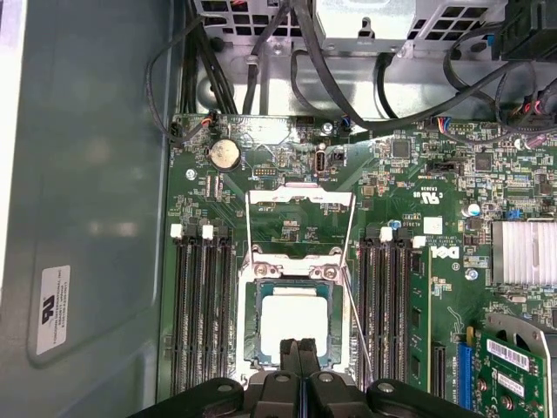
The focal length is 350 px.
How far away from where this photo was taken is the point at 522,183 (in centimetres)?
23.7

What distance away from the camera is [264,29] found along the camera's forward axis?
0.245 meters

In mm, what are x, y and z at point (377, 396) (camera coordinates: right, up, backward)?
(28, -52, -97)

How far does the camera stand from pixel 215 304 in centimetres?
23.2

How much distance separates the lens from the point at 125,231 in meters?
0.185

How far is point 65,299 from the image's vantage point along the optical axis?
0.435ft

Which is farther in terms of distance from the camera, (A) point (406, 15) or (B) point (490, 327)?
(B) point (490, 327)

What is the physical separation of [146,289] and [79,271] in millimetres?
76

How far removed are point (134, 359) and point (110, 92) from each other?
14.9cm

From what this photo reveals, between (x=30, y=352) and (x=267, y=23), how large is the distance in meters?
0.231

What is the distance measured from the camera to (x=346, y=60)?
259 mm

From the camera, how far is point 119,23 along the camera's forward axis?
0.561ft

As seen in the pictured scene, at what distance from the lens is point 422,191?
0.238 meters

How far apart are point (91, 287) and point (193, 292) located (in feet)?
0.286

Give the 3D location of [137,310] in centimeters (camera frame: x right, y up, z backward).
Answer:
(-8.3, -5.7, -20.3)

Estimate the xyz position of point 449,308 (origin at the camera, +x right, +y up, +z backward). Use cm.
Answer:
(11.6, -6.4, -23.2)

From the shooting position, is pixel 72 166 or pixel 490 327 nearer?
pixel 72 166

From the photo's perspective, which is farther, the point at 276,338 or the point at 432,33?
the point at 432,33

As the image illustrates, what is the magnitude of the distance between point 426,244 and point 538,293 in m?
0.083

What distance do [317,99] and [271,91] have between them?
0.034 meters

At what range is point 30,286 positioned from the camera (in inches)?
4.46

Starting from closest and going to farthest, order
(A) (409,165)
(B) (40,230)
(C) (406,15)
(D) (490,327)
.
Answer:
(B) (40,230)
(C) (406,15)
(D) (490,327)
(A) (409,165)

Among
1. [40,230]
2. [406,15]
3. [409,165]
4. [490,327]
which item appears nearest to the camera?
[40,230]
